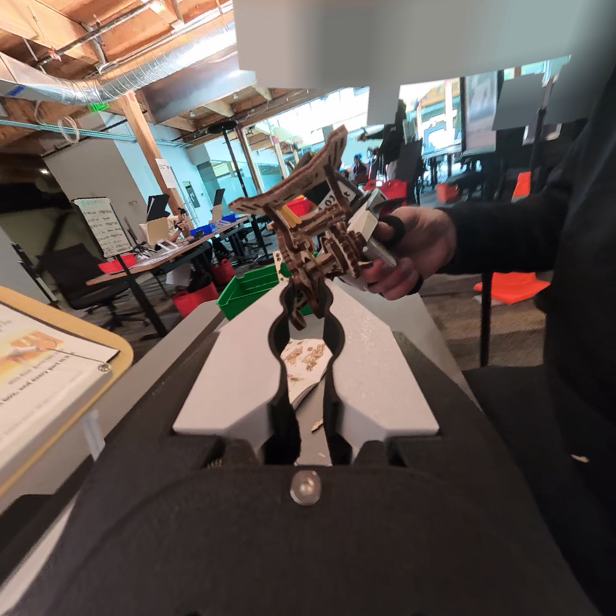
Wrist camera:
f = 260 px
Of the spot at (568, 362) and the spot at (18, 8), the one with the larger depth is the spot at (18, 8).
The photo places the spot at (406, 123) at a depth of eight feet.
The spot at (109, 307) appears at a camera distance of ten feet.
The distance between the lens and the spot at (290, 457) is one foot.
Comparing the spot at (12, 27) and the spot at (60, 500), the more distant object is the spot at (12, 27).
